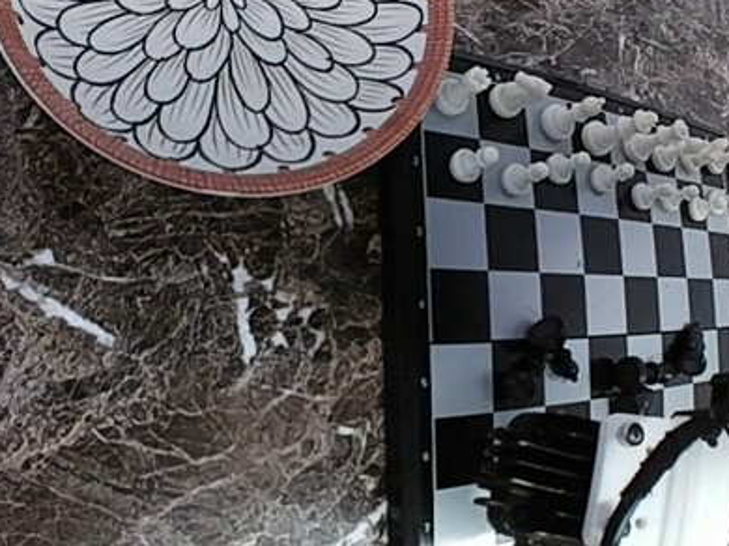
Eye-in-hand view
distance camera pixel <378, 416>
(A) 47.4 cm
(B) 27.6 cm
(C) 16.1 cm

(B)

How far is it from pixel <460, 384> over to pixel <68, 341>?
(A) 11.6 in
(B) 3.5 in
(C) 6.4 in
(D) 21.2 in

(C)

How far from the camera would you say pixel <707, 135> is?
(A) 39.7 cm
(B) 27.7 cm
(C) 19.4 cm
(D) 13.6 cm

(A)

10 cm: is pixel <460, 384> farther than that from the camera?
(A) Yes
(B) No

(A)

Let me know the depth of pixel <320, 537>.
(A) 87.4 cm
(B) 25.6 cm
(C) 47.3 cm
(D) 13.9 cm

(B)

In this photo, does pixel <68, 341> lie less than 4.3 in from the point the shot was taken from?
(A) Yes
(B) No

(B)

